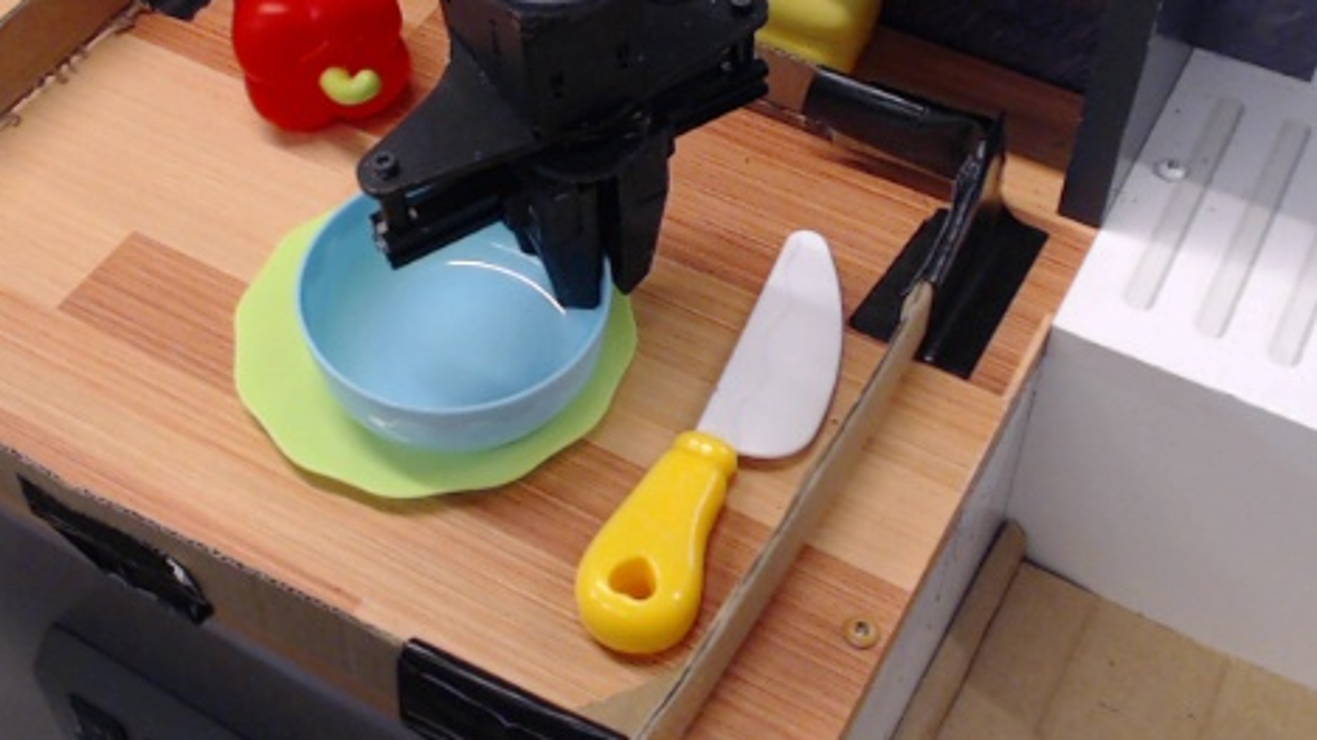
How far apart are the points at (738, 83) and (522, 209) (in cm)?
6.3
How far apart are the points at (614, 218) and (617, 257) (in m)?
0.016
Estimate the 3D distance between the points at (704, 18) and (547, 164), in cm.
5.0
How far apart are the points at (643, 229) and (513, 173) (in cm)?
4.3
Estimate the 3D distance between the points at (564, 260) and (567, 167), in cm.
2.5
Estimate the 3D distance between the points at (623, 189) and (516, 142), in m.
0.039
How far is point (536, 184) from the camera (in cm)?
38.0
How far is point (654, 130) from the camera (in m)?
0.389
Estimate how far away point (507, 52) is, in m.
0.361
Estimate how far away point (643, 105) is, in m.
0.391
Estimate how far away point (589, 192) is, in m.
0.423
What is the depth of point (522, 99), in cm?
36.7
